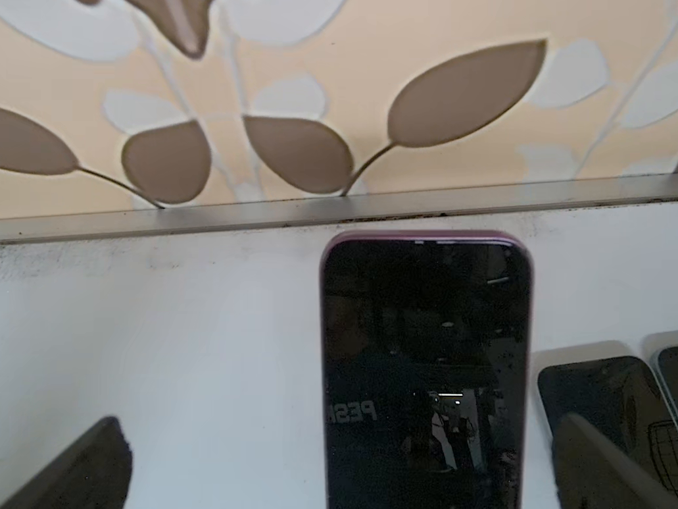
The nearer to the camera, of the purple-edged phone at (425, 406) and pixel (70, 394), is the purple-edged phone at (425, 406).
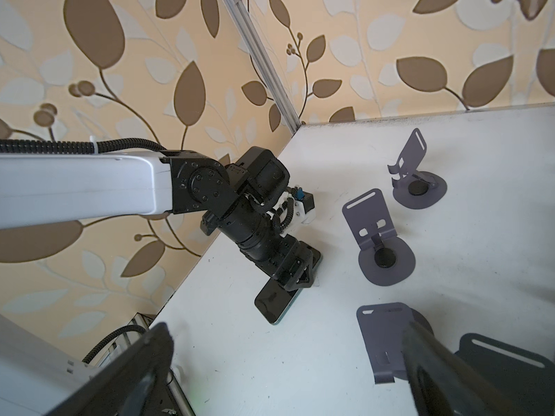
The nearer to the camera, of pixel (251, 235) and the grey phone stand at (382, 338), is the grey phone stand at (382, 338).
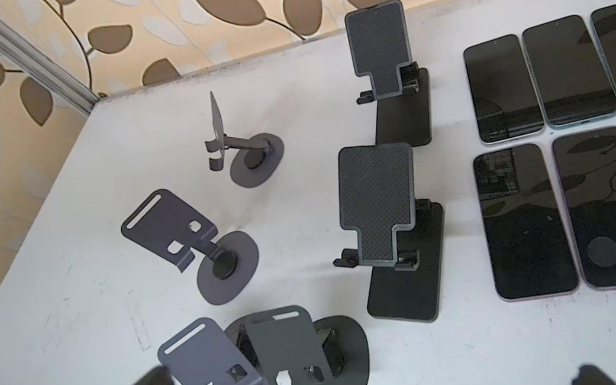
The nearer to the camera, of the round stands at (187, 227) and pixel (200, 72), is the round stands at (187, 227).
